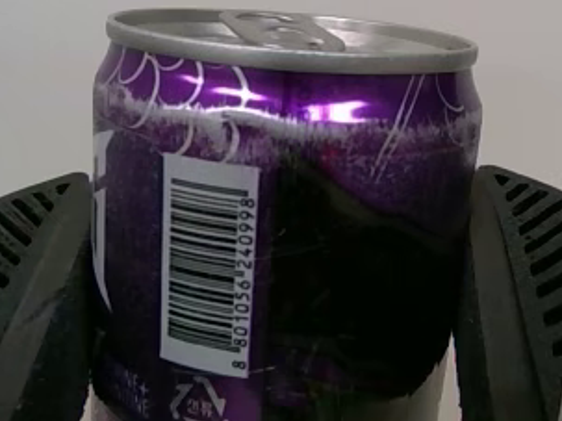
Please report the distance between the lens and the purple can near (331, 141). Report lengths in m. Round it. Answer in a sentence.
The estimated depth of the purple can near (331, 141) from the camera is 0.09 m.
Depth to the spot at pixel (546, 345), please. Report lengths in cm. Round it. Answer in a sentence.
The estimated depth of the spot at pixel (546, 345) from the camera is 8 cm.
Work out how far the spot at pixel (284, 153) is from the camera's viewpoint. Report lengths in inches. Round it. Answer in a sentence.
In camera coordinates, the spot at pixel (284, 153) has a depth of 3 in.
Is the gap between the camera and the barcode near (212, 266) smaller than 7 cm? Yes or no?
no
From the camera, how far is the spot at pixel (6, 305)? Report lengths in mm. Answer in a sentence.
The spot at pixel (6, 305) has a depth from the camera of 94 mm.
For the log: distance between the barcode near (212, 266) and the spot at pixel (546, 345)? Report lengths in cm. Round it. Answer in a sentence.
From the barcode near (212, 266) to the spot at pixel (546, 345) it is 4 cm.
